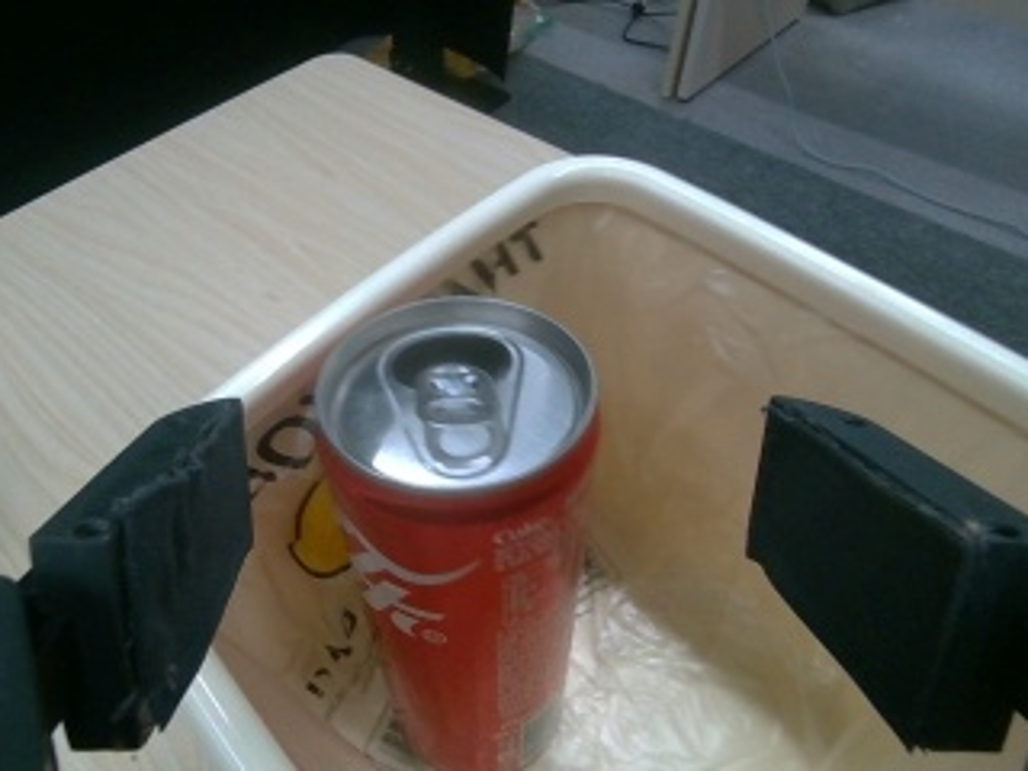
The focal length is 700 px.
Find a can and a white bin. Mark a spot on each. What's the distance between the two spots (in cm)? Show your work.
Can: pixel (457, 383), depth ≈ 13.9 cm
White bin: pixel (724, 316), depth ≈ 18.1 cm
Offset across the image ≈ 7.3 cm
Depth offset = 18.1 - 13.9 = 4.2 cm
Distance = √(offset across the image² + depth offset²) = √(7.3² + 4.2²) = 8.4 cm
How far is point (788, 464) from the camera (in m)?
0.09
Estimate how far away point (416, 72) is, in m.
1.50
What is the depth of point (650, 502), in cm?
24.6
